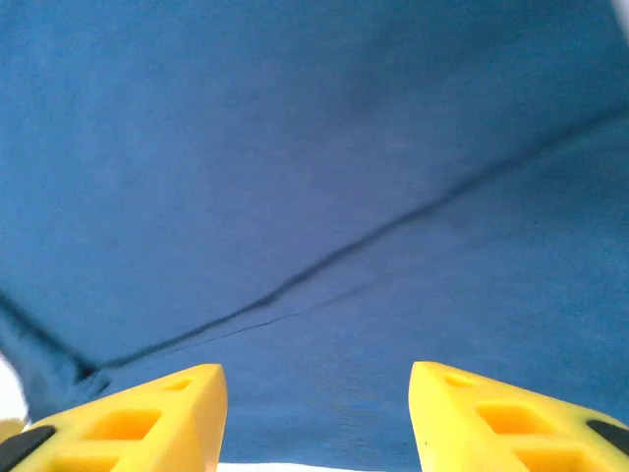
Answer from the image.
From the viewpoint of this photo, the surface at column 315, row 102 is fifteen centimetres away.
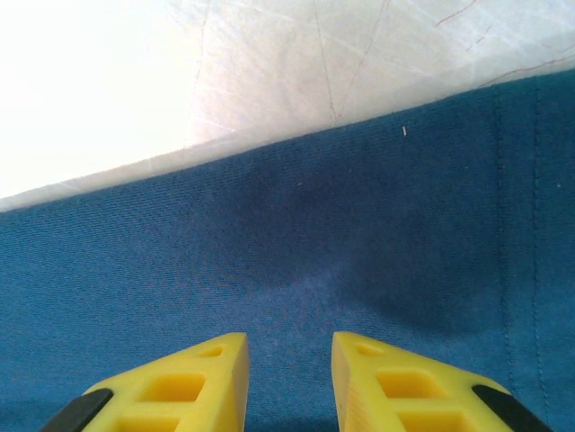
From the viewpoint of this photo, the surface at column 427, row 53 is eight centimetres away.
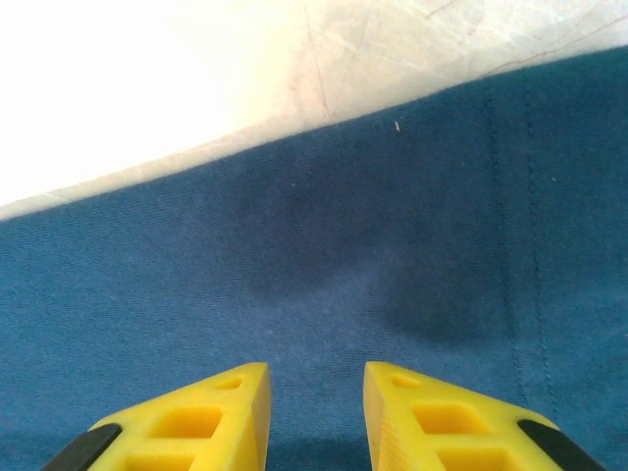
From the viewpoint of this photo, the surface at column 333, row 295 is eleven centimetres away.
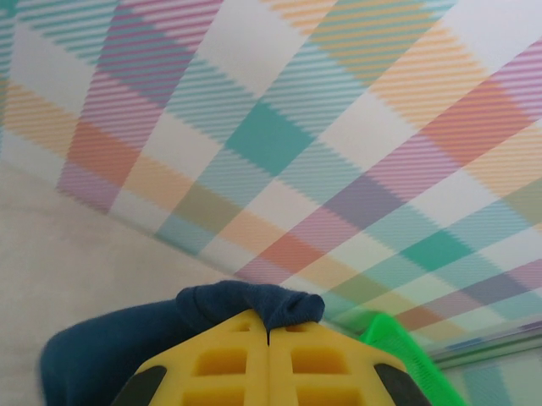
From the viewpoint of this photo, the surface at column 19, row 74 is forty centimetres away.
